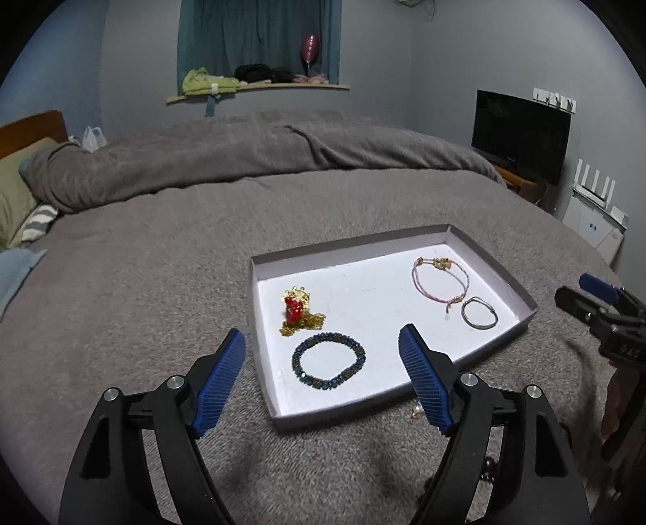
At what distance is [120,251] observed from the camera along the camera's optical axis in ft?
1.126

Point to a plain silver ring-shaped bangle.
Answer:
(479,312)

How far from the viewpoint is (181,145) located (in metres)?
0.644

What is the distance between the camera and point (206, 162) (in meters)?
0.583

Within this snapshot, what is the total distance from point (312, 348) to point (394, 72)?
8.722 ft

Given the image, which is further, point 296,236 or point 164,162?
point 164,162

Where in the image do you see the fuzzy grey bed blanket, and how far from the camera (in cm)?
(133, 283), 28.1 cm

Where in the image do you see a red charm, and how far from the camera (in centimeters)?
[300, 311], 23.8 centimeters

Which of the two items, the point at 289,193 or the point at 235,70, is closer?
the point at 289,193

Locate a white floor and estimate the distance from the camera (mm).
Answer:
(363, 303), 266 mm

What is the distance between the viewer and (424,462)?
128 millimetres

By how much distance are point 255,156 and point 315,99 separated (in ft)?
5.681

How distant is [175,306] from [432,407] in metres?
0.280

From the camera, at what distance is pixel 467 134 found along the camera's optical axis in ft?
5.048

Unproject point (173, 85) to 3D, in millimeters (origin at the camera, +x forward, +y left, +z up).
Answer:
(1347, 1220, 1480)

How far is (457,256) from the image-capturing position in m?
0.328

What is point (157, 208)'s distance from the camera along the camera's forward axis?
477mm

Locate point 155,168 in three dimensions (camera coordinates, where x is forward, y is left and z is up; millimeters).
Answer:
(551, 475, 281)

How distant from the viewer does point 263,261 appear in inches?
11.26

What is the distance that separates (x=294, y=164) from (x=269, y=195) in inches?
6.84

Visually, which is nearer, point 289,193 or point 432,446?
point 432,446
